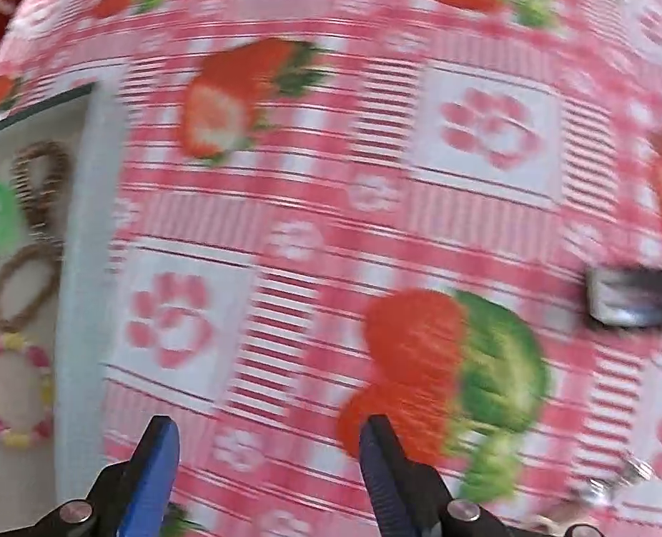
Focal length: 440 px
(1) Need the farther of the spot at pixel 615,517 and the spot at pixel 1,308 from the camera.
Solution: the spot at pixel 1,308
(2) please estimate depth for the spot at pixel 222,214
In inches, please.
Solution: 8.0 inches
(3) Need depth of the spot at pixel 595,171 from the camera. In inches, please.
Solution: 7.2 inches
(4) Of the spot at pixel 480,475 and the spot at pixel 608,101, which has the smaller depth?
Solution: the spot at pixel 480,475
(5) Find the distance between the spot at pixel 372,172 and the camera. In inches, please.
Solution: 7.8 inches
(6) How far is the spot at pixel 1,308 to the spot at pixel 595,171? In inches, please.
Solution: 13.0 inches
